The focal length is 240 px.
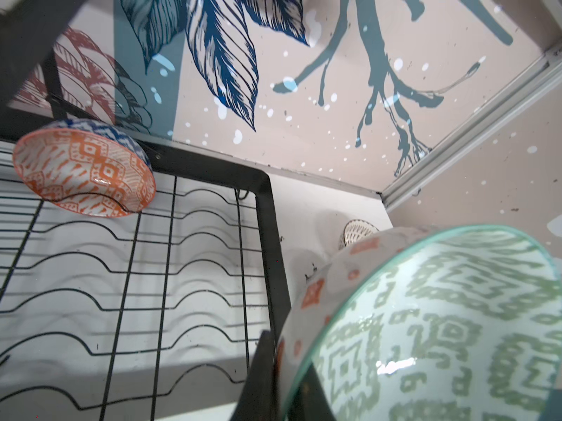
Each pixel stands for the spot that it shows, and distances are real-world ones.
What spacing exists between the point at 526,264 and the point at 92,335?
32.5 cm

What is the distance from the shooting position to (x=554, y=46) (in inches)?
15.62

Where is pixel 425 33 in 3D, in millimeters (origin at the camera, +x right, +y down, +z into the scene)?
(227, -259, 366)

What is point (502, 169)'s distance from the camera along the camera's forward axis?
46.6cm

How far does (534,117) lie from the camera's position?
17.05 inches

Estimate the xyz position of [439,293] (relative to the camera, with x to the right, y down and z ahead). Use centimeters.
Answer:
(7.9, 3.8, 11.9)

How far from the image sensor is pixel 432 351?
12.2 centimetres

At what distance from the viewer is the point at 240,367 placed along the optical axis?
0.906 feet

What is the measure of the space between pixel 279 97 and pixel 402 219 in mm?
460

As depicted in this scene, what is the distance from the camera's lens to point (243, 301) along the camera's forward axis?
29.6 cm

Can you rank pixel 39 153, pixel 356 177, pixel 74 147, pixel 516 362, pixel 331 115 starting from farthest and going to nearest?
pixel 356 177
pixel 331 115
pixel 74 147
pixel 39 153
pixel 516 362

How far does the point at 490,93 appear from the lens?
1.522 ft

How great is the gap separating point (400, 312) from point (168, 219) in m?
0.28

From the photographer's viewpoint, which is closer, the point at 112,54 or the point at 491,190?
the point at 112,54

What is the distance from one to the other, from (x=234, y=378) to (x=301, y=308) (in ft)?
0.80

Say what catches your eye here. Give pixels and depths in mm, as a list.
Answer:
- orange-white bowl (84, 169): 278 mm
- grey-green bowl (437, 327): 122 mm

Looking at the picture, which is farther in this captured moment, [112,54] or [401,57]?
[401,57]

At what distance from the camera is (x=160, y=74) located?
35.3cm
